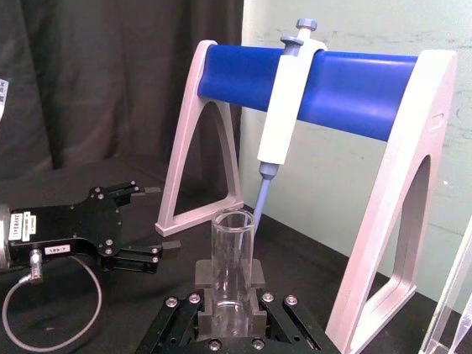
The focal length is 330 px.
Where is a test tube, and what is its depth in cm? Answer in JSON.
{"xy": [232, 250], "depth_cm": 13.7}
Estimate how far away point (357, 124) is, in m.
0.29
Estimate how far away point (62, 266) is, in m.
0.42
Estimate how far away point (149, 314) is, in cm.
36.5
